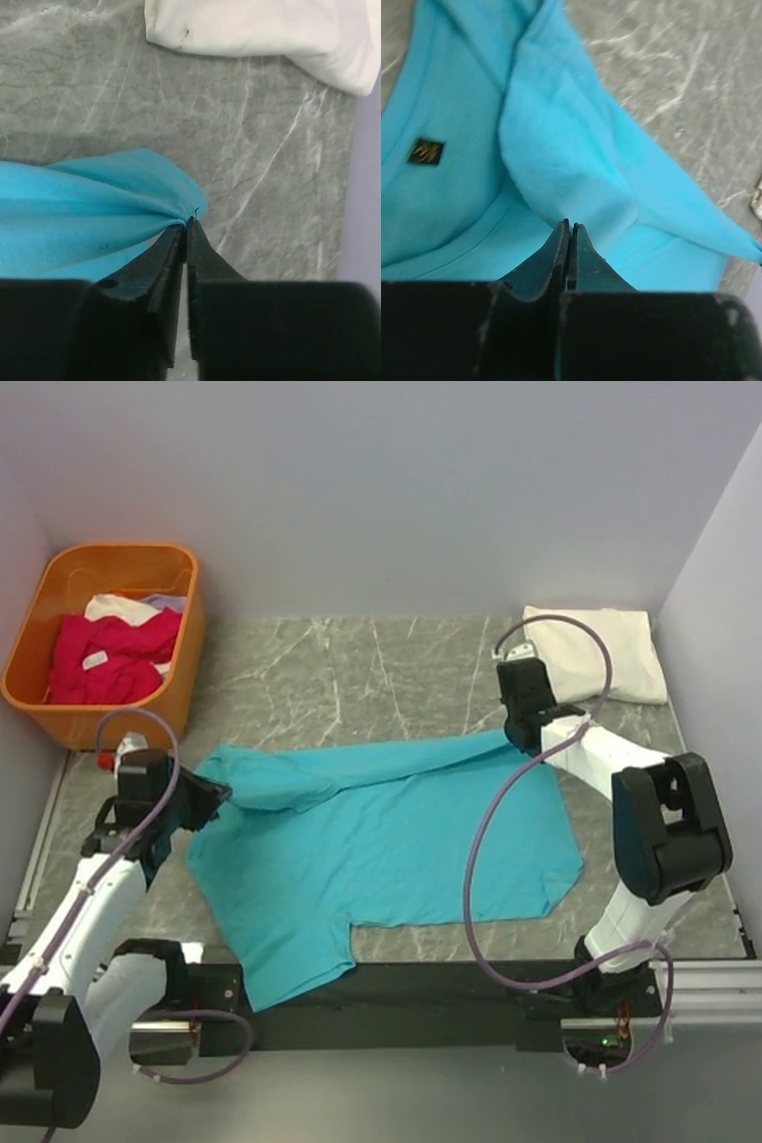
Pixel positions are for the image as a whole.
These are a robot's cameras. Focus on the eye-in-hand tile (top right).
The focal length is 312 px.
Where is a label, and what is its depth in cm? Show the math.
Location: (425, 151)
Edge pixels: (413, 149), (440, 156)
Apparent span = √((440 - 413)² + (156 - 149)²) = 28 px
Actual span ≈ 1.6 cm
Distance = focal length · actual span / apparent span = 312 · 1.6 / 28 = 17.8 cm
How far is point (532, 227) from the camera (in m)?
0.250
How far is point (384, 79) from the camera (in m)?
0.165
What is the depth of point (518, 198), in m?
0.238
